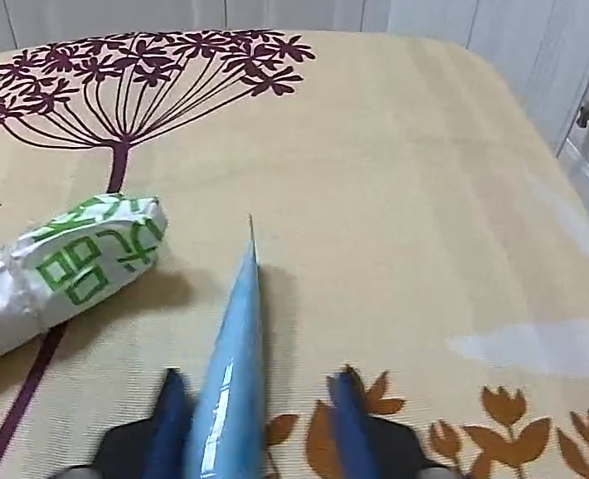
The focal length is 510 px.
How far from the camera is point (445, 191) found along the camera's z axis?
176mm

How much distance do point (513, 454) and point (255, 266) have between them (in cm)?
8.8

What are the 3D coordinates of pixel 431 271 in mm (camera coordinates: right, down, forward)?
(42, 10, 152)

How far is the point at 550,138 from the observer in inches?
23.68

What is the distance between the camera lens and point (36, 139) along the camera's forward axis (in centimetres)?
19.1

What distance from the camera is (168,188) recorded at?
0.565 ft

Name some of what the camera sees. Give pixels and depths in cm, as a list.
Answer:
- thin light-blue sachet (231, 386): 11.0 cm

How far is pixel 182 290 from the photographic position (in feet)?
0.48

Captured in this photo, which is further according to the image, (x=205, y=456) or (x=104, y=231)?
(x=104, y=231)

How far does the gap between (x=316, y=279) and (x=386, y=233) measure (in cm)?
2.9

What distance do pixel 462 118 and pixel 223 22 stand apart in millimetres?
893

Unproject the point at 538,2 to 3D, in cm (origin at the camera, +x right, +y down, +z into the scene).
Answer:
(32.0, -30.8, 55.9)

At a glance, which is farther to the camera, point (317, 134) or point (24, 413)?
point (317, 134)

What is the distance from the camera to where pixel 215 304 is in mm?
143

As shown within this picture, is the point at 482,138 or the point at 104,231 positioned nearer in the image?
the point at 104,231

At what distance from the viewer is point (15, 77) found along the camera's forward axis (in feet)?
0.73

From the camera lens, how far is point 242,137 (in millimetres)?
191
